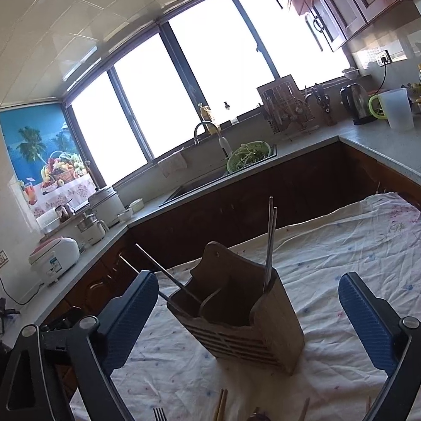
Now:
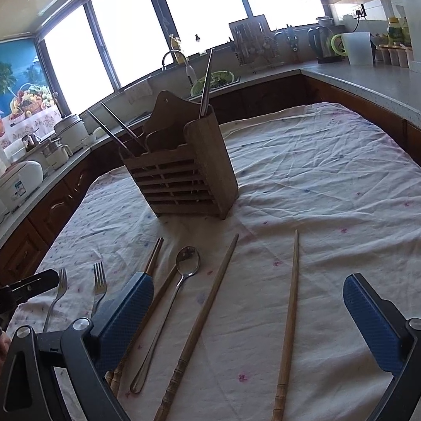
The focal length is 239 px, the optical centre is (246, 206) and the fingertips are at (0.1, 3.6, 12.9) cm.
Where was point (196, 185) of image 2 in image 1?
[262, 354]
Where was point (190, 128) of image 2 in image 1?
[257, 311]
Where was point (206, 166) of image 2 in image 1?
[275, 342]
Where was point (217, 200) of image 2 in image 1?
[285, 364]
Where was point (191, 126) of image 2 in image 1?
[258, 309]
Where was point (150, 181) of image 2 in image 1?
[207, 338]
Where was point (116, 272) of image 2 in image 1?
[179, 418]
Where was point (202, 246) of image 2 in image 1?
[271, 409]
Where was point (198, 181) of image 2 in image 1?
[265, 353]
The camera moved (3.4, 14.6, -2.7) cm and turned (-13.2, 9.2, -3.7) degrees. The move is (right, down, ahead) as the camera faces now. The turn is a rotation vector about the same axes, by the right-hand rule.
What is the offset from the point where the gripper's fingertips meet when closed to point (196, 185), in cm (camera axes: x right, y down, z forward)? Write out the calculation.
Same point in image 1: (262, 354)
Lens distortion: too large to triangulate
Estimated depth ≈ 31.0 cm
Right of the camera ≈ -6.7 cm
Down from the camera ≈ -2.8 cm
Offset = (right, down, depth) − fingertips = (-6.7, -2.8, 31.0) − (0.1, 3.6, 12.9) = (-6.8, -6.4, 18.1) cm
Between the fingers? no
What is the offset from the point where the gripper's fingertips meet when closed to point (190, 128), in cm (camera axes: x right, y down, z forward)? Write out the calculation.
Same point in image 1: (257, 311)
Lens distortion: too large to triangulate
Estimated depth ≈ 26.2 cm
Right of the camera ≈ -6.5 cm
Down from the camera ≈ -9.1 cm
Offset = (right, down, depth) − fingertips = (-6.5, -9.1, 26.2) − (0.1, 3.6, 12.9) = (-6.6, -12.7, 13.3) cm
Between the fingers? no
